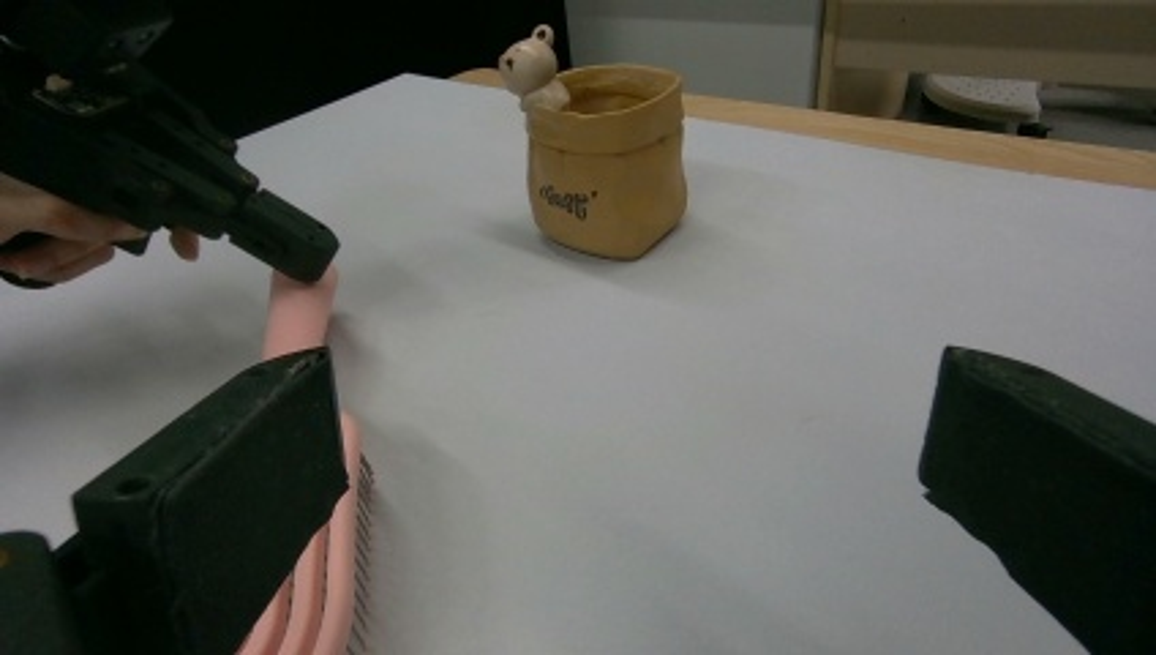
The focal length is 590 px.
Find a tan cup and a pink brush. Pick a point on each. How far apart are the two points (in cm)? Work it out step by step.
Tan cup: at (603, 176), depth ≈ 27.5 cm
Pink brush: at (306, 626), depth ≈ 15.8 cm
Difference in the image plane ≈ 17.3 cm
Depth difference = 27.5 − 15.8 = 11.7 cm
Distance = √(difference in the image plane² + depth difference²) = √(17.3² + 11.7²) = 20.9 cm
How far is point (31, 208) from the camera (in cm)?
22.0
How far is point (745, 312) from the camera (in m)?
0.259
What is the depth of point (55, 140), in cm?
20.8
